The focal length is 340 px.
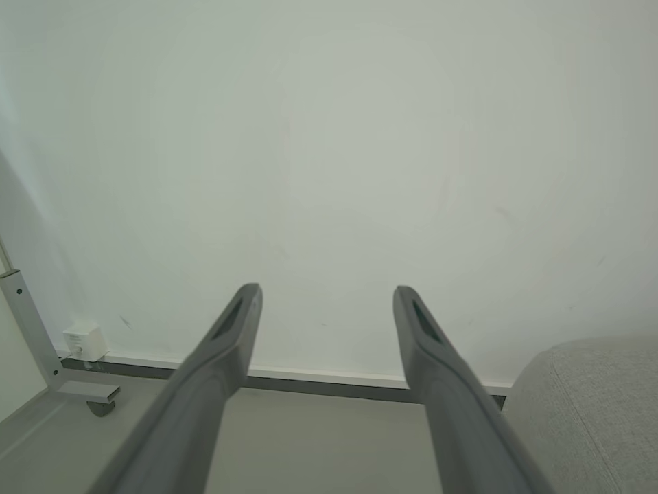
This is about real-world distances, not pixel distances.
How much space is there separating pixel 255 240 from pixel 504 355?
0.55 m

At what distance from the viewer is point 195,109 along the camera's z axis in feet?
2.10

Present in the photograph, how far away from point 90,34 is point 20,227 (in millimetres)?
531

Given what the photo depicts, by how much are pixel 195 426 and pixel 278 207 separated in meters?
0.61

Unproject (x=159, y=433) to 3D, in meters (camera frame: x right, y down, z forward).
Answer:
(-0.031, 0.035, 0.059)

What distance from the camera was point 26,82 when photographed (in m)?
0.71

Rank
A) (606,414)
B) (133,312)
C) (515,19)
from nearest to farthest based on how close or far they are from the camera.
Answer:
(606,414) < (515,19) < (133,312)

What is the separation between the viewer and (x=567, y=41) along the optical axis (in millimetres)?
475

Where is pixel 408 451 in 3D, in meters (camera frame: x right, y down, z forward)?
(0.154, 0.395, 0.616)

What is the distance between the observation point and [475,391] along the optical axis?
66 millimetres

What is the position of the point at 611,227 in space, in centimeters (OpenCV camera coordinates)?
(45.9, -3.2, 53.3)

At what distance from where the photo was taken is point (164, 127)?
0.67 metres

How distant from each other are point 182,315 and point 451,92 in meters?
0.74

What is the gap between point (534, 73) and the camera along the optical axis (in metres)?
0.50

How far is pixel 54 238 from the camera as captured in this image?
83.0 centimetres

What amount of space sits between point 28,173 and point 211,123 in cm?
51.3

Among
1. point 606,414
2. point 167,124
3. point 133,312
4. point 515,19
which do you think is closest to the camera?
point 606,414

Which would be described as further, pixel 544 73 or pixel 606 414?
pixel 544 73

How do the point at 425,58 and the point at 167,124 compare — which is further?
the point at 167,124

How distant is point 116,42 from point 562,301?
37.06 inches

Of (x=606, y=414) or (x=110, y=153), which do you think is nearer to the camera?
(x=606, y=414)

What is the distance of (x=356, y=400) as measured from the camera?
757mm

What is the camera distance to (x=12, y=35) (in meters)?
0.68
